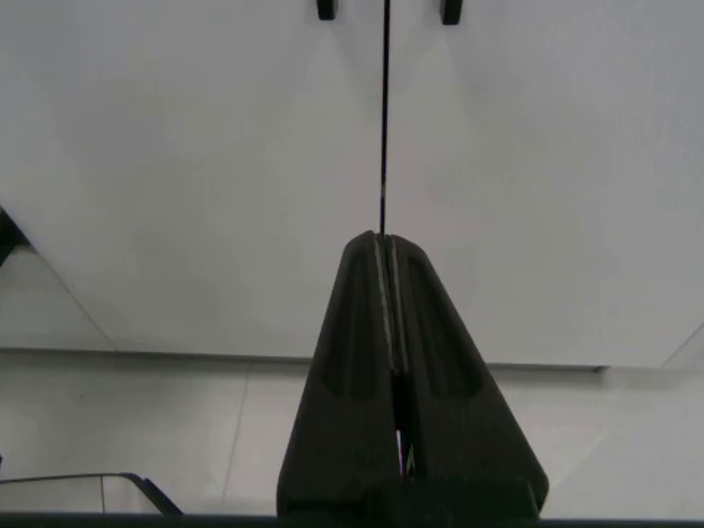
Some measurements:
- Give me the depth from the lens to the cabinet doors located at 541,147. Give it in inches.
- It's 15.1 inches away.
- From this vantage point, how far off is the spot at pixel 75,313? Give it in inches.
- Roughly 24.4 inches.
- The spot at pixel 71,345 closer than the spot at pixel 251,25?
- no
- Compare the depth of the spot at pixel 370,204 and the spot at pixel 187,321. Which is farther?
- The spot at pixel 187,321 is the more distant one.
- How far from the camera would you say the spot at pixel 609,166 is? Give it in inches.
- Roughly 15.7 inches.
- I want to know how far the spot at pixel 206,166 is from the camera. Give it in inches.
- Estimated at 15.9 inches.
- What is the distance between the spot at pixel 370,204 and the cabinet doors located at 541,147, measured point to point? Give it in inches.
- I'd say 6.1 inches.
